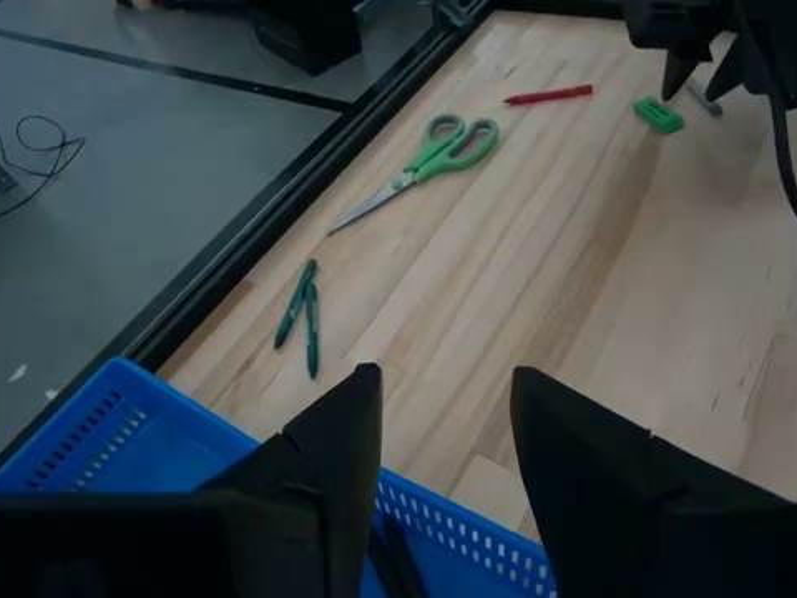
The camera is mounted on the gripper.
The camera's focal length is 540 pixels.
Operator: What distance along the pointing axis separates the jaws from the scissors?
Robot: Looks like 439 mm.
Operator: What's the lateral misalignment of the scissors relative to the jaws?
Robot: Estimate: 36 mm right.
